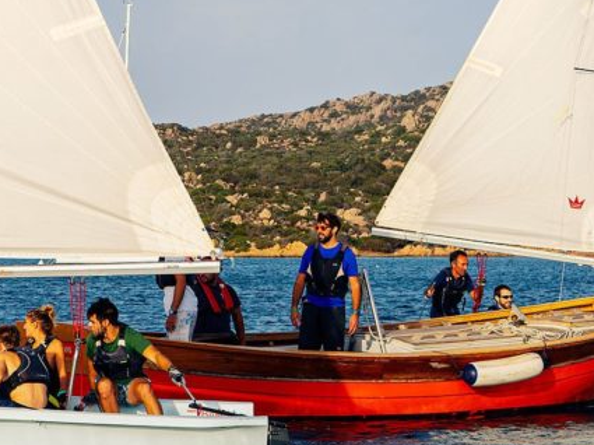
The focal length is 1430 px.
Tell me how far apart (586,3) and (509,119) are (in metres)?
2.16

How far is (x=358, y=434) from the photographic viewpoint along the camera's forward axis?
1939cm

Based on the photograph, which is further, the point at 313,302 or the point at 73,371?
the point at 313,302

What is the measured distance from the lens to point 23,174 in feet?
54.2

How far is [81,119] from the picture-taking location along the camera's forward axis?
16.7 m

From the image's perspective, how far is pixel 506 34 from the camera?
2325 centimetres

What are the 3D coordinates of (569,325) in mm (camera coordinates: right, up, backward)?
(4111, -1566, -22149)

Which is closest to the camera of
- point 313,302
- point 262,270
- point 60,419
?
point 60,419

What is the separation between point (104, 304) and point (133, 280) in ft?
203

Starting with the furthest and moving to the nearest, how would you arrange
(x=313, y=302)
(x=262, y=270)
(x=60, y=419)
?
(x=262, y=270) > (x=313, y=302) > (x=60, y=419)

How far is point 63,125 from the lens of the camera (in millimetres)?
16671

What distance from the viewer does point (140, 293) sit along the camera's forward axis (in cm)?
6103

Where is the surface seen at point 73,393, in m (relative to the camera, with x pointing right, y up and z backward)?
(-2.81, -2.16, -17.80)

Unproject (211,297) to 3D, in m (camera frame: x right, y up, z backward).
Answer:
(-1.25, -1.09, -20.88)

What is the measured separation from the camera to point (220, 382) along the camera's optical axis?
19.6m

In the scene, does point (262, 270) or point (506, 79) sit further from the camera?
point (262, 270)

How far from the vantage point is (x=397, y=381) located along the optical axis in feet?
66.5

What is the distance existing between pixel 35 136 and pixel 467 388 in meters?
7.66

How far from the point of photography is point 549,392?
21.6 m

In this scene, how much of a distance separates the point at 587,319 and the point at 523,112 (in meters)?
3.41

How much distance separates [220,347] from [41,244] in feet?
11.9

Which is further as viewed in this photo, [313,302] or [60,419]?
[313,302]

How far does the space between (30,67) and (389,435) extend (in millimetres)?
6982
